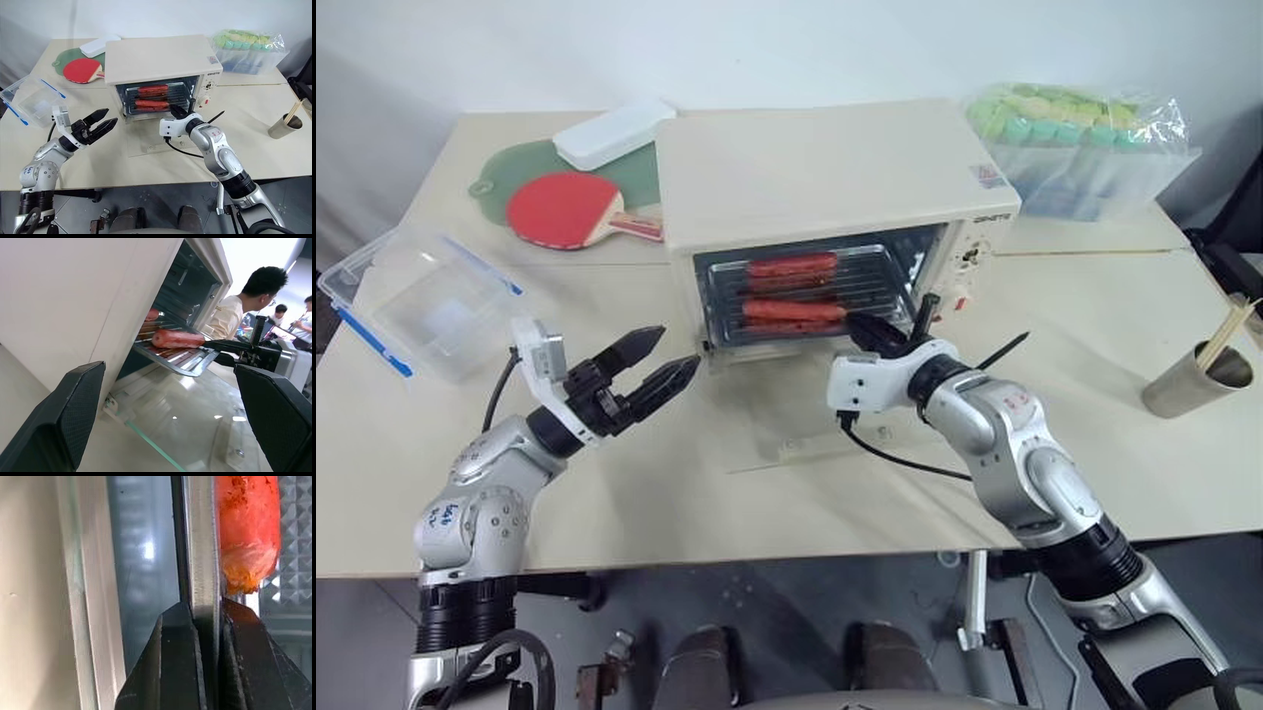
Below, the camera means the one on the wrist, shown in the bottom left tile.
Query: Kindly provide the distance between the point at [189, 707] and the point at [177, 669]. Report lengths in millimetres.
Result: about 7 mm
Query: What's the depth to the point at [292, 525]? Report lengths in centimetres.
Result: about 27.2 cm
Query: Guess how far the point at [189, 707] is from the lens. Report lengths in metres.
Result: about 0.060 m
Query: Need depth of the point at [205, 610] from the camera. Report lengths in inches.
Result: about 3.0 in
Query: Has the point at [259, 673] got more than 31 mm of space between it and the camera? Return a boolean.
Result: true
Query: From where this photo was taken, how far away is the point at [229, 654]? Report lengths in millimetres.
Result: about 69 mm
